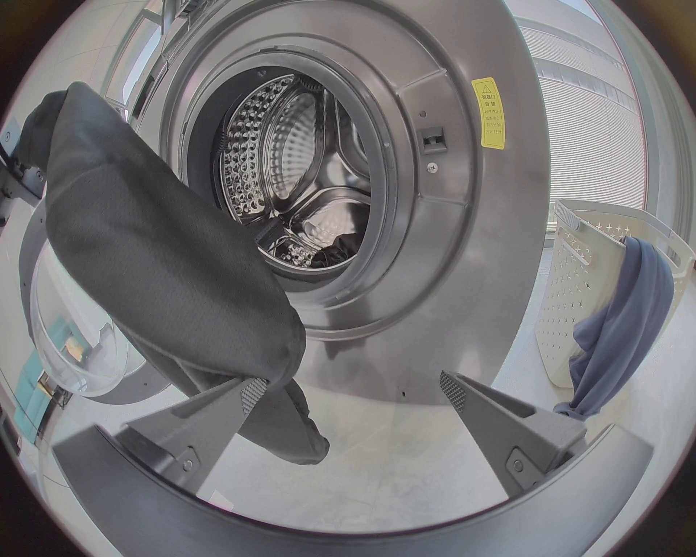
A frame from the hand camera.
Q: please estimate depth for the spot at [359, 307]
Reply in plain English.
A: Along the camera's viewing axis, the spot at [359, 307] is 24.9cm out.
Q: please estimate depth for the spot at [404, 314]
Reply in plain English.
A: Along the camera's viewing axis, the spot at [404, 314] is 22.2cm out.
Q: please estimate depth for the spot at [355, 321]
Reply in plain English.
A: Along the camera's viewing axis, the spot at [355, 321] is 26.7cm out.
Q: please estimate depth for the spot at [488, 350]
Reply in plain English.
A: Along the camera's viewing axis, the spot at [488, 350] is 20.7cm out.
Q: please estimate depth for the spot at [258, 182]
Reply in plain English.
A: Along the camera's viewing axis, the spot at [258, 182] is 48.6cm out.
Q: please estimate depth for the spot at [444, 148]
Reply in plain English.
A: Along the camera's viewing axis, the spot at [444, 148] is 11.8cm out.
